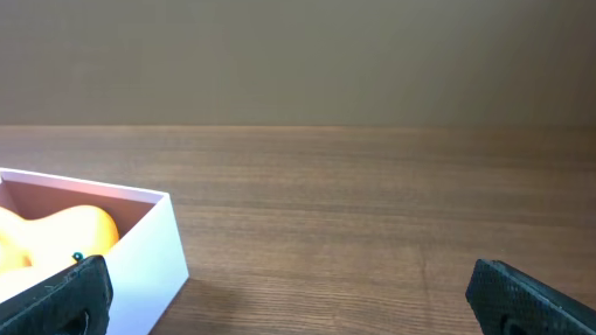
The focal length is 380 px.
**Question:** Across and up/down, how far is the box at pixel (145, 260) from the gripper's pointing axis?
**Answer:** 11.6cm to the left; 12.8cm down.

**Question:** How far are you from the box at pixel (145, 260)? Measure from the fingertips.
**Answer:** 22.3cm.

